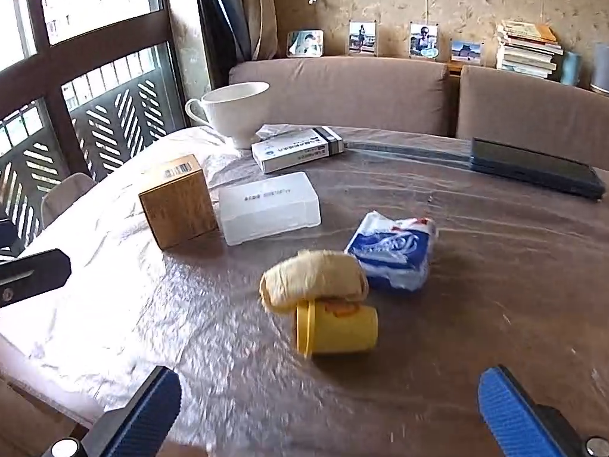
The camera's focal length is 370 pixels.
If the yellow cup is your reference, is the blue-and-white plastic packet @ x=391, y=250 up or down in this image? up
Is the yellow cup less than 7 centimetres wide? yes
